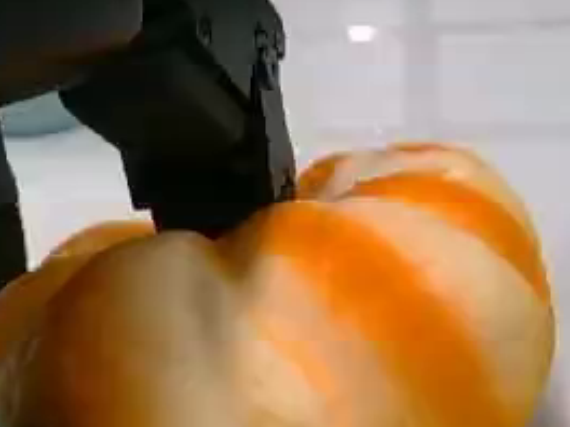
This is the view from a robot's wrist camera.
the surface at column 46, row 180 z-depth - 0.28 metres.
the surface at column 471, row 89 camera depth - 0.31 metres.
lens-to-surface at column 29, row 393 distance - 0.11 metres.
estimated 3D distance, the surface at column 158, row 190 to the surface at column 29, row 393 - 0.05 metres.
